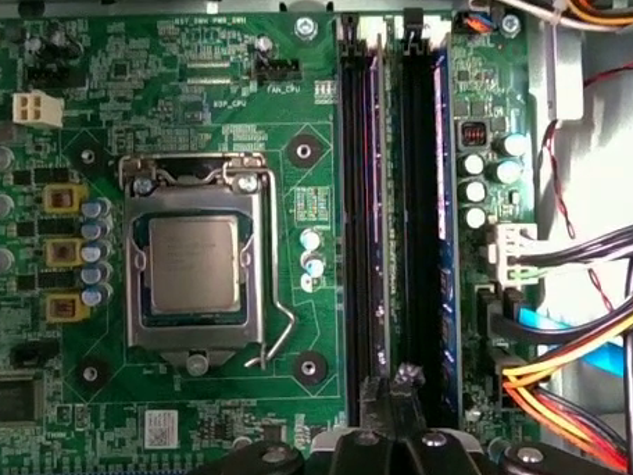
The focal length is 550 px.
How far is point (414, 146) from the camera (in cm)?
18.7
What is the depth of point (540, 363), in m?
0.156
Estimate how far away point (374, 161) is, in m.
0.190
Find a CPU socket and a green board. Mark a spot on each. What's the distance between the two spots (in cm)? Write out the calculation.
CPU socket: at (200, 236), depth ≈ 18.6 cm
Green board: at (170, 84), depth ≈ 19.3 cm
Offset across the image ≈ 5.5 cm
Depth offset = 19.3 − 18.6 = 0.7 cm
Total distance = √(offset across the image² + depth offset²) = √(5.5² + 0.7²) = 5.5 cm
